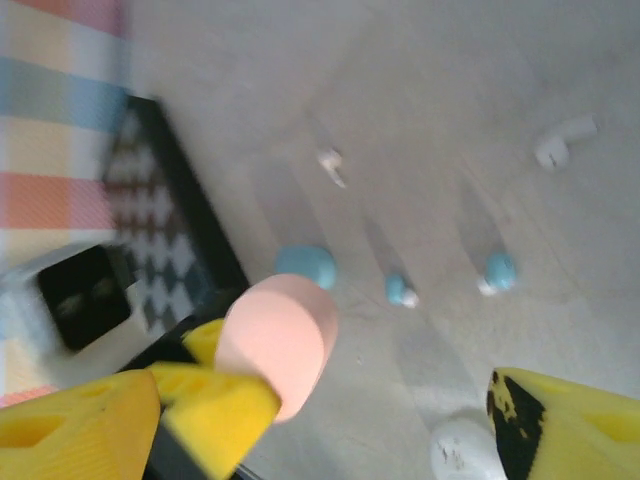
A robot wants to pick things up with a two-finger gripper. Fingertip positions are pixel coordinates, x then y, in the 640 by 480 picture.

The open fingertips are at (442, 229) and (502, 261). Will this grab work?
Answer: No

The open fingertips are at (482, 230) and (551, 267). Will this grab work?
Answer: No

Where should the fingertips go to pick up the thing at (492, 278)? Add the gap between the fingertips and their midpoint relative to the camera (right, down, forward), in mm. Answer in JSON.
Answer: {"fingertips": [[467, 255], [537, 296]], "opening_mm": 48, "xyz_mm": [115, 21, 243]}

